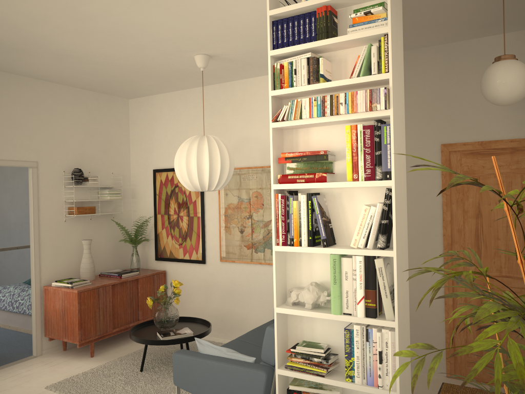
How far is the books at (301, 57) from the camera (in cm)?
266.0
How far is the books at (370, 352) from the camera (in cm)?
243.4
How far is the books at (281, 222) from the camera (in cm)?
273.4
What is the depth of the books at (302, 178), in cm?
263.6
